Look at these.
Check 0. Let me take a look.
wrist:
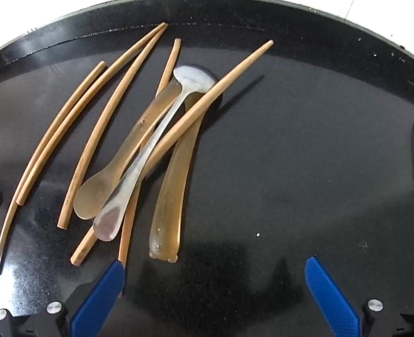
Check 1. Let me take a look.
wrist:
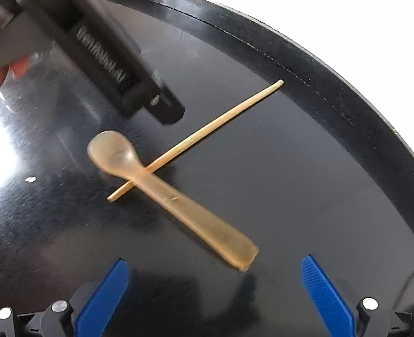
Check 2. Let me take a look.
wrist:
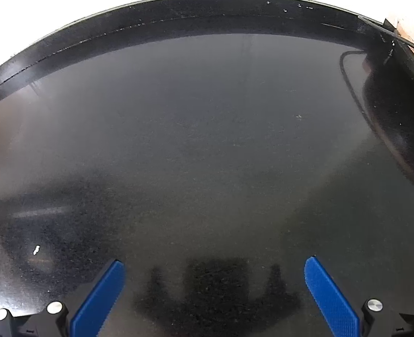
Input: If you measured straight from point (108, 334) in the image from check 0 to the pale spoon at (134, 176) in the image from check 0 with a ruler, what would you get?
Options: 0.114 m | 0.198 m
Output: 0.114 m
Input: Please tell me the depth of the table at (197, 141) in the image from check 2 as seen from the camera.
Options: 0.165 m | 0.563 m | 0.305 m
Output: 0.165 m
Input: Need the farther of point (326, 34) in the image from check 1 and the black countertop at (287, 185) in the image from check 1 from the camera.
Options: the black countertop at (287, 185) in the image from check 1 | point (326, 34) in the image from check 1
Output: point (326, 34) in the image from check 1
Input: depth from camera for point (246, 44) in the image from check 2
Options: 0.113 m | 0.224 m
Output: 0.224 m
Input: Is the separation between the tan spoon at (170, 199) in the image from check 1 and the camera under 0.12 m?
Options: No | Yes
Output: No
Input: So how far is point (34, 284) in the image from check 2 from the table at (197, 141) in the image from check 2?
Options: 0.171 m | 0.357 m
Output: 0.171 m
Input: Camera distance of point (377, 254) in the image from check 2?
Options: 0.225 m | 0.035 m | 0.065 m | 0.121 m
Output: 0.121 m
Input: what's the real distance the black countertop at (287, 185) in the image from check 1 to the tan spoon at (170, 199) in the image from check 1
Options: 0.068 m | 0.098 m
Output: 0.098 m
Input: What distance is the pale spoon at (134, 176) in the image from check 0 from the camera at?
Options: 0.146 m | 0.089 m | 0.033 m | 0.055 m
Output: 0.146 m
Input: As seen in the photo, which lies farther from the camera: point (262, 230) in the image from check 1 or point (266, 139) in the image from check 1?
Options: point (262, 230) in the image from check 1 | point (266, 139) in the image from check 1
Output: point (266, 139) in the image from check 1
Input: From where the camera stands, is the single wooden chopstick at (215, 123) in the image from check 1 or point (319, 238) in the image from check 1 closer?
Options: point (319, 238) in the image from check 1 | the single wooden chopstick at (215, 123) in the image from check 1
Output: point (319, 238) in the image from check 1
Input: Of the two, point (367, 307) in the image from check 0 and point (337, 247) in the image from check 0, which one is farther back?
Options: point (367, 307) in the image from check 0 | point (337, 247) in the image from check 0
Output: point (337, 247) in the image from check 0
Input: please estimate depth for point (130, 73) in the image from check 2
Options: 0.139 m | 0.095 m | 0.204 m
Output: 0.204 m
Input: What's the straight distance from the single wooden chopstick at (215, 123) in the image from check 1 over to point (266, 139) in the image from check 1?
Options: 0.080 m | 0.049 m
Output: 0.049 m
